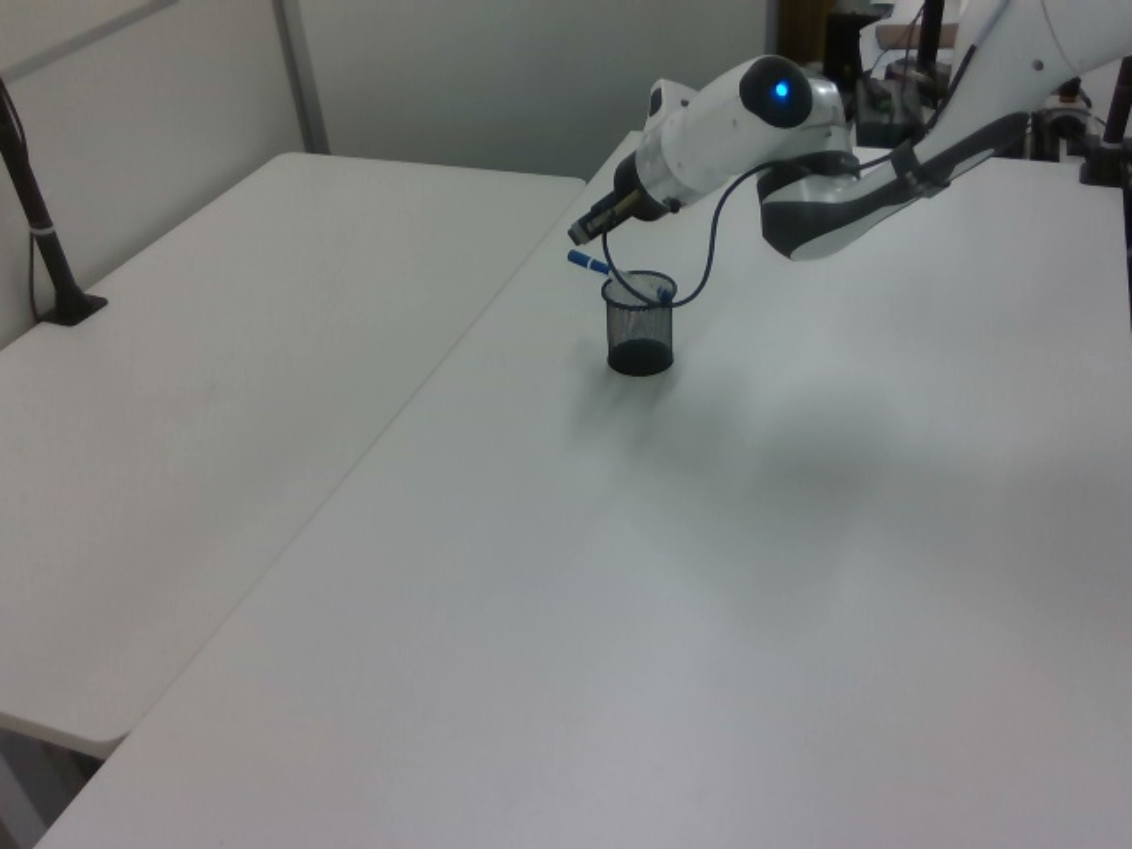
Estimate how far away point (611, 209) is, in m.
1.161
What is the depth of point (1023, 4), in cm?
87.4
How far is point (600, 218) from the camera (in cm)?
116.1
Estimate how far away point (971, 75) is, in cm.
91.5
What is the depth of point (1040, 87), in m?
0.909
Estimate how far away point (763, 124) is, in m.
0.962
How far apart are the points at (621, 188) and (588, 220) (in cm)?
5.1
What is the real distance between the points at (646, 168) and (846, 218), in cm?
20.5
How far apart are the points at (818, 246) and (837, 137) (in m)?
0.105
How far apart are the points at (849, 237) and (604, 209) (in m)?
0.269
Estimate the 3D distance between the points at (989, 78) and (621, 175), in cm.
37.4
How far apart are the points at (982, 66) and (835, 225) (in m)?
0.186
